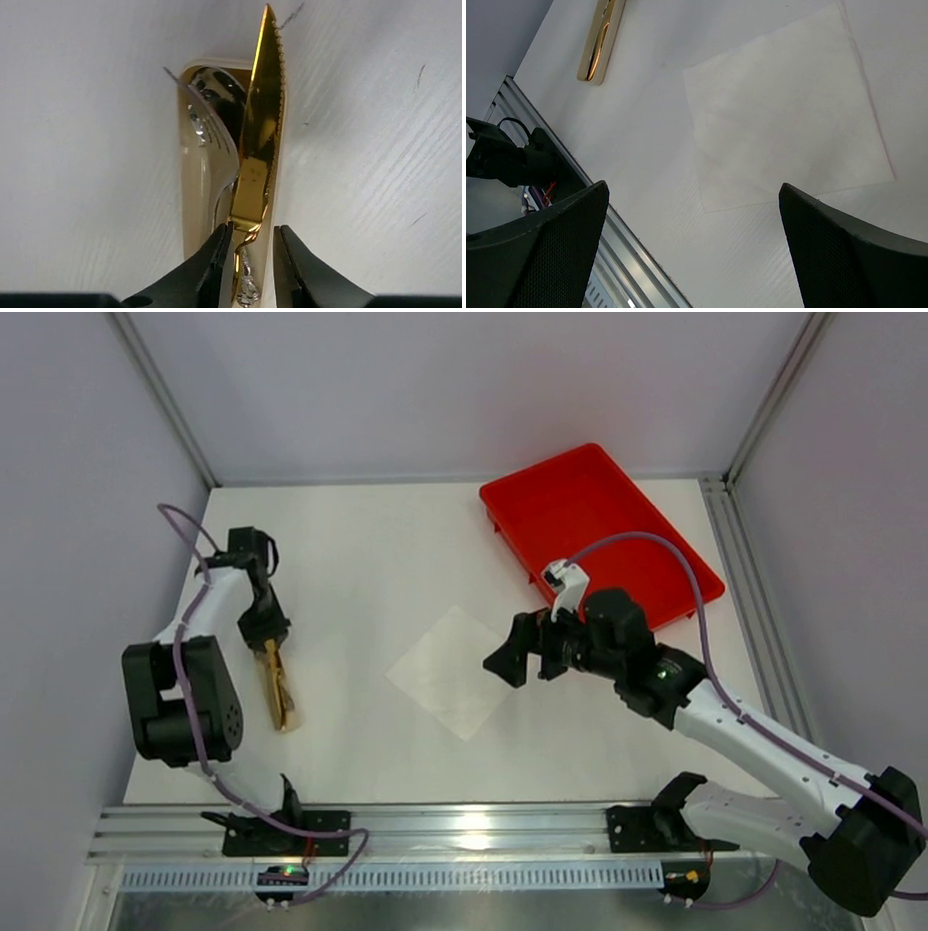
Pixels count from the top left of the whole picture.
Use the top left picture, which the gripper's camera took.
Give me the depth of the golden knife at [261, 106]. Answer in centimetres. Leave out the unit.

14.6

Does the ray from the fingers go within 5 centimeters of the golden knife at [261, 106]? Answer yes or no.

Yes

